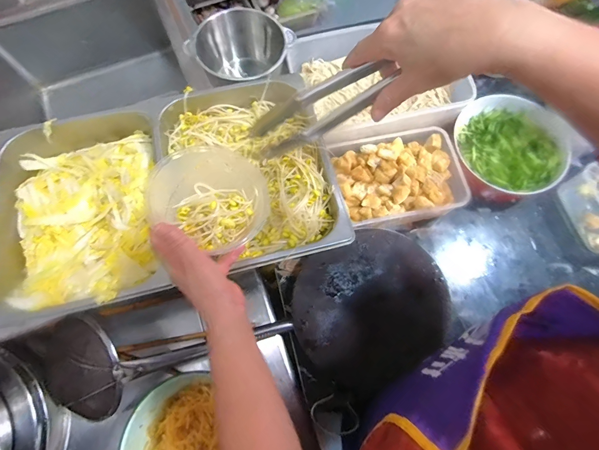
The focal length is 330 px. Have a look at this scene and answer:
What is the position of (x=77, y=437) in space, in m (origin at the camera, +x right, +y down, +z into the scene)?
(-0.352, 0.337, 0.519)

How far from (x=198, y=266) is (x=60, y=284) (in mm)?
277

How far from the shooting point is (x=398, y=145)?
573mm

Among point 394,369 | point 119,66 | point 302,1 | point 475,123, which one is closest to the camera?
point 394,369

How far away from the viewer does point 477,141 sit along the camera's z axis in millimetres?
613

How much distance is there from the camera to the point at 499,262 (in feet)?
1.900

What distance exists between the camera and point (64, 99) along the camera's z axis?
89.6 centimetres

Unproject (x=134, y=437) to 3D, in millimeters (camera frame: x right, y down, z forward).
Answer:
(-237, 305, 469)

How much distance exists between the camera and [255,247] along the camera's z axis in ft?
1.599

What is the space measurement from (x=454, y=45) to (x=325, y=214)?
29.7cm

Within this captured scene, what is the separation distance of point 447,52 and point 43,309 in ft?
1.845

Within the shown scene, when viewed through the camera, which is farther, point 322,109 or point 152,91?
point 152,91

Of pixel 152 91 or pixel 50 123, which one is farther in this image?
pixel 152 91

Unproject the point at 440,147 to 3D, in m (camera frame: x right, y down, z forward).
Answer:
(0.243, -0.134, 0.563)

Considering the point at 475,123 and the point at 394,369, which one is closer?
the point at 394,369

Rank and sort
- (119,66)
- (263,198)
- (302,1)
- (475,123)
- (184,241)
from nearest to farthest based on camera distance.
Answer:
1. (184,241)
2. (263,198)
3. (475,123)
4. (119,66)
5. (302,1)

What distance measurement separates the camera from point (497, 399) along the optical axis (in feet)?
0.831

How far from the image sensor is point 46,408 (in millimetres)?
488

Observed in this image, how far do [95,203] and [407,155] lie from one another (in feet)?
1.759

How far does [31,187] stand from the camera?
517 mm

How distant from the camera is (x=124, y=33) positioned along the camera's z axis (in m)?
0.880

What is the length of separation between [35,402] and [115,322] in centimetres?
21.3

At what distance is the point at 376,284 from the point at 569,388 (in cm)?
31.2
